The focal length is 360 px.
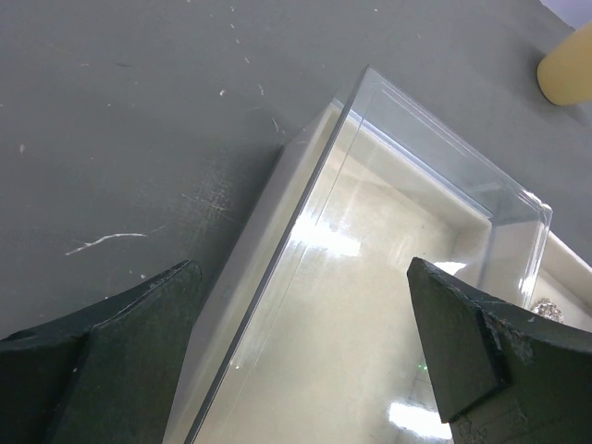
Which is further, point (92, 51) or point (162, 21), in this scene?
point (162, 21)

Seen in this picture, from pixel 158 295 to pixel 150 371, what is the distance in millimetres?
22

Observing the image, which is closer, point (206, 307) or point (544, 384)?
point (544, 384)

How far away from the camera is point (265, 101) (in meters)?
0.259

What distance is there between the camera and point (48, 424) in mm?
67

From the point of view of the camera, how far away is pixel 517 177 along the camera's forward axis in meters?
0.363

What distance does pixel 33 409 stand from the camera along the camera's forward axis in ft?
0.202

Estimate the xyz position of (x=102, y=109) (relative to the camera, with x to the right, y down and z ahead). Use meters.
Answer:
(-0.118, -0.067, 0.213)

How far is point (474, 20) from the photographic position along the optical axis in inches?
14.83

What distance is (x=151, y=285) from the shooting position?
0.367 feet

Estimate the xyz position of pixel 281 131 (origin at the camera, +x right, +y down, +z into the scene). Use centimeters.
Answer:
(-1.4, -6.5, 26.1)

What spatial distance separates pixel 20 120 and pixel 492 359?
0.243 m

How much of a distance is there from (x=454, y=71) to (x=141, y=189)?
1.009 ft

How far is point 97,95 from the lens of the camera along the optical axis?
0.213m

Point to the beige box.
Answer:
(370, 305)

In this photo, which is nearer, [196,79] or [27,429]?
[27,429]

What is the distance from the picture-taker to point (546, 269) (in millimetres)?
349

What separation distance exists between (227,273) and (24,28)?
7.10 inches
